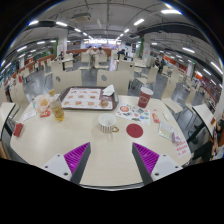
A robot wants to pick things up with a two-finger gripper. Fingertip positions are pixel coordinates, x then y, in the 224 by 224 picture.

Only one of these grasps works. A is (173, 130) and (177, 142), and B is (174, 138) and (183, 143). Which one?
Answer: A

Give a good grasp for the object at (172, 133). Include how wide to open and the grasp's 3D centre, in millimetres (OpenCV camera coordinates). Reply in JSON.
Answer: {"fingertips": [[170, 133], [178, 143]], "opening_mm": 86, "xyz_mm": [367, 158, 401]}

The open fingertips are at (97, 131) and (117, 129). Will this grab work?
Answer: No

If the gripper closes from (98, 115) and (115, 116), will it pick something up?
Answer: No

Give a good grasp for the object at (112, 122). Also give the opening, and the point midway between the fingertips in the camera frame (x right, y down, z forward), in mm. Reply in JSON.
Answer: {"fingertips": [[97, 123], [115, 125]], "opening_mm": 90, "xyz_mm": [-29, 65, 429]}

